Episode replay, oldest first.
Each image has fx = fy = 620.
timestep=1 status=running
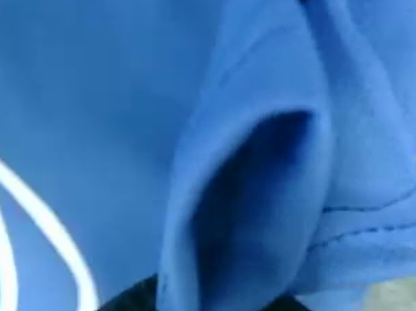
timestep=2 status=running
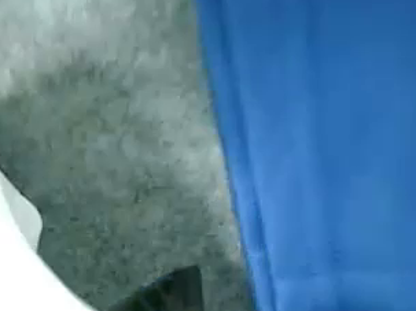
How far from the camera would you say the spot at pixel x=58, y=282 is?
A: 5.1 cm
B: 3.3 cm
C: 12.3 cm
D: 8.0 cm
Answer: C
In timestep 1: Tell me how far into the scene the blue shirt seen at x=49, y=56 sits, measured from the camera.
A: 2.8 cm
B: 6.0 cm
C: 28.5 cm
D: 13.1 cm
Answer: D
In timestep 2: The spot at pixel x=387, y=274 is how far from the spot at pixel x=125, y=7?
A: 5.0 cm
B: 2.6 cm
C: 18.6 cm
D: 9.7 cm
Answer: D
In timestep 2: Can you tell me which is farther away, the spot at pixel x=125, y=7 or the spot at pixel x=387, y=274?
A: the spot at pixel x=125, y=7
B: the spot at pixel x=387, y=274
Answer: B
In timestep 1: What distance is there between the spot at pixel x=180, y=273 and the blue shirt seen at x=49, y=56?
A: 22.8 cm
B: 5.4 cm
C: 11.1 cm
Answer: B
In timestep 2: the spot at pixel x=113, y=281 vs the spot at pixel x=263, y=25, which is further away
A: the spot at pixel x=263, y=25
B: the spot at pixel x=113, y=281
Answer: B
